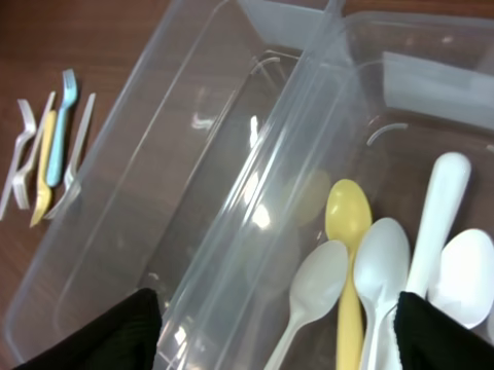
Check whether the white utensil located at (319, 278) sits less than 0.09 m away from the jaw tips. Return a boolean.

False

What left-right and up-down translation of the end effector aligns it with the yellow handle located at (349, 319), leaving depth alone (meters)? No need to be exact.

0.05 m to the right, then 0.10 m down.

would 0.1 m of forward travel leave the gripper short of the container located at (240, 62)
Return a boolean.

True

what sideways move puts the gripper in line with the container located at (240, 62) (meters)? No need to be exact.

0.04 m to the left.

